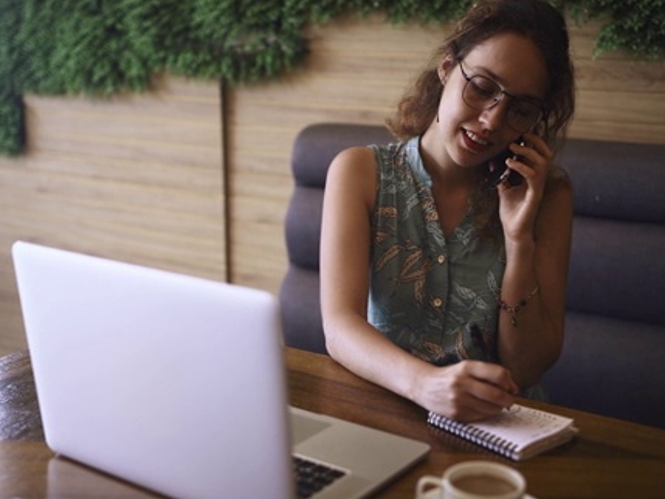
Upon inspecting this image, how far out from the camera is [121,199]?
3485 mm

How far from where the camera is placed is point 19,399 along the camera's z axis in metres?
1.42

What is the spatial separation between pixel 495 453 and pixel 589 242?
1142mm

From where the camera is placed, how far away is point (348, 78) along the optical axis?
114 inches

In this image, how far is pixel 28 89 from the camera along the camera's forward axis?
11.8 feet

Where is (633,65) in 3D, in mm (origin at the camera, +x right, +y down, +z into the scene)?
(794, -485, 2408)

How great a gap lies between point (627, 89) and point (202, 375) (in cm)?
184

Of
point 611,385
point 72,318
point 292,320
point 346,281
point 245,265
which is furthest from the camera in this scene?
point 245,265

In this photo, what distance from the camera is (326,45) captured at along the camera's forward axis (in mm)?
2908

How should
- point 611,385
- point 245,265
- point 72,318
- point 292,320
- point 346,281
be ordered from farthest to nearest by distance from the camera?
point 245,265
point 292,320
point 611,385
point 346,281
point 72,318

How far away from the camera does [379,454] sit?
3.91 ft

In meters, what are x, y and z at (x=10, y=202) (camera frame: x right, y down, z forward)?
(-1.35, -0.20, 3.83)

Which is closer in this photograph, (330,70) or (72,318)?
(72,318)

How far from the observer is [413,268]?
1.78m

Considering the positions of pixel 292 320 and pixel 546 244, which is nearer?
pixel 546 244

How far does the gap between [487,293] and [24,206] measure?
8.49 feet

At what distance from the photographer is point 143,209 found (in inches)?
135

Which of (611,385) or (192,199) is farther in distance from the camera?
(192,199)

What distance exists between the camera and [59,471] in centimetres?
117

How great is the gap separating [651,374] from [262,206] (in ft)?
4.87

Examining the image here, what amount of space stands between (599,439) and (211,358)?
0.63 meters

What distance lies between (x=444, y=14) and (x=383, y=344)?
4.66 ft

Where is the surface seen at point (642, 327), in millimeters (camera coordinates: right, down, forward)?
(761, 192, 2232)
